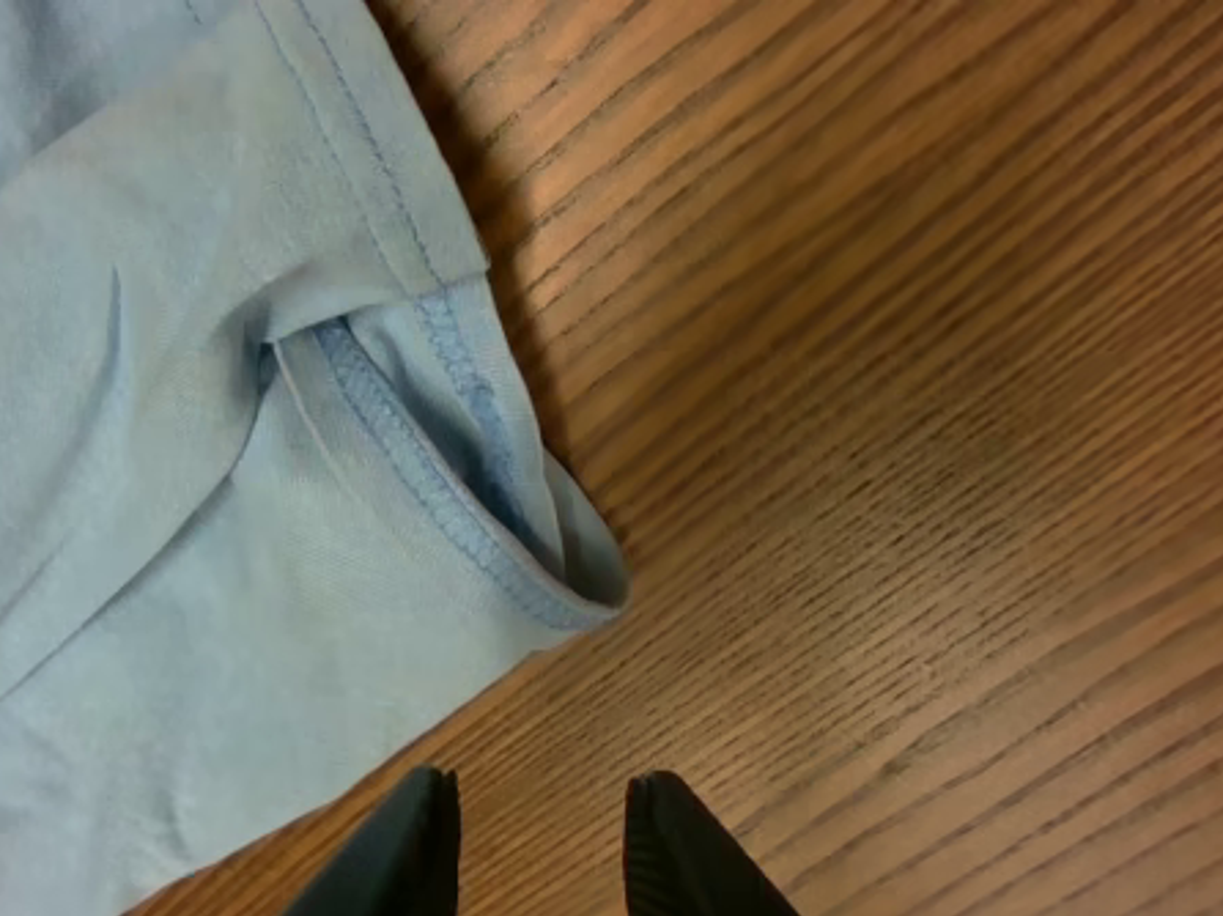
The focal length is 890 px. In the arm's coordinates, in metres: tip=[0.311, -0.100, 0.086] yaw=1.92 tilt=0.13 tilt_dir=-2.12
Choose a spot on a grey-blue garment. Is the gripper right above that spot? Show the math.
Grey-blue garment: pixel (135, 522)
Spot straight below the gripper: (578, 515)
Offset right in the picture ≈ -0.097 m
Offset up in the picture ≈ -0.005 m
Picture right, in the arm's axes = (cos(yaw), sin(yaw)) = (cos(1.92), sin(1.92)) = (-0.342, 0.940)
Picture up, in the arm's axes = (-sin(yaw), cos(yaw)) = (-0.940, -0.342)
Move = offset right × picture right + offset up × picture up = -0.097 × (-0.342, 0.940) + (-0.005) × (-0.940, -0.342) = (0.038, -0.089) m
Target = tip + move = (0.311, -0.100) + (0.038, -0.089) = (0.349, -0.189) m
Length of the move = √(0.038² + (-0.089)²) = 0.097 m
Lined up (within 0.02 m)? 0.097 ≥ 0.02, so no
